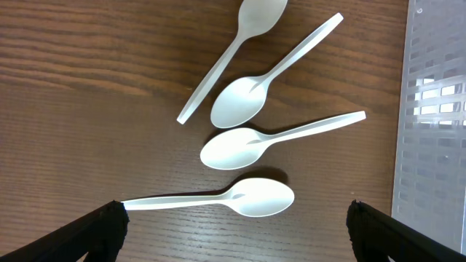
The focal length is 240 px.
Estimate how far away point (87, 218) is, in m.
0.075
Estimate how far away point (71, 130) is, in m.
0.228
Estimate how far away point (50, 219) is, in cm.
22.8
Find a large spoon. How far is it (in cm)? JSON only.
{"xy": [258, 197], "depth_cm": 22.4}
